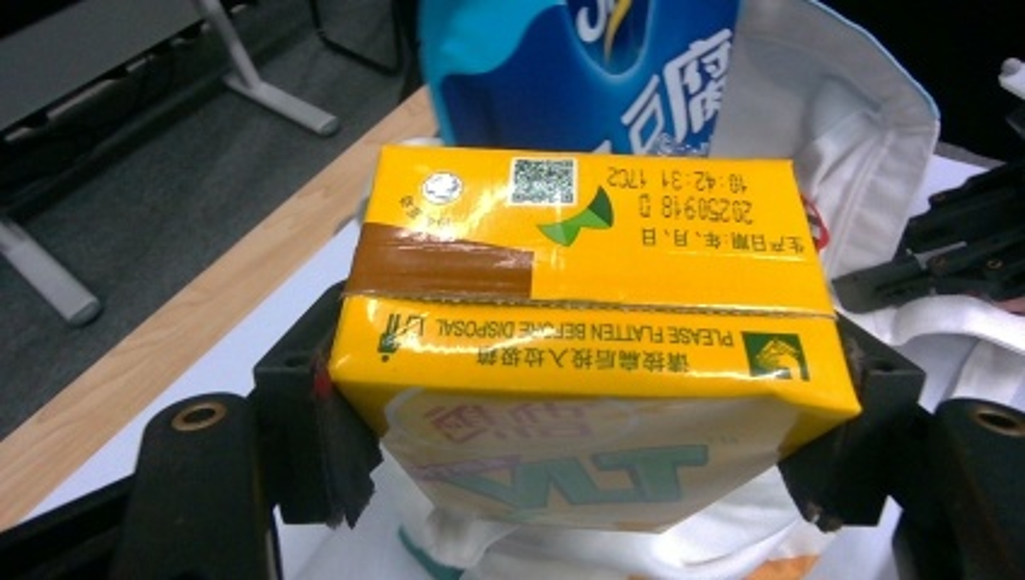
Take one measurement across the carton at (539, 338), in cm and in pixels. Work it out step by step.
Physical span ≈ 6.7 cm
Opposite edges: (340, 331), (840, 350)
Apparent span = √((840 - 340)² + (350 - 331)²) = 500 px
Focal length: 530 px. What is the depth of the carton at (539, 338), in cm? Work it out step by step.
Distance from the camera = focal length × physical span / apparent span = 530 × 6.7 / 500 = 7.1 cm
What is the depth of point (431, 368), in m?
0.07
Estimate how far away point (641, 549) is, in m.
0.19
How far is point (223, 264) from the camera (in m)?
0.41
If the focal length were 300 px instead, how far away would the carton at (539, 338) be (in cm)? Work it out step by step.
Distance from the camera = focal length × physical span / apparent span = 300 × 6.7 / 500 = 4.0 cm
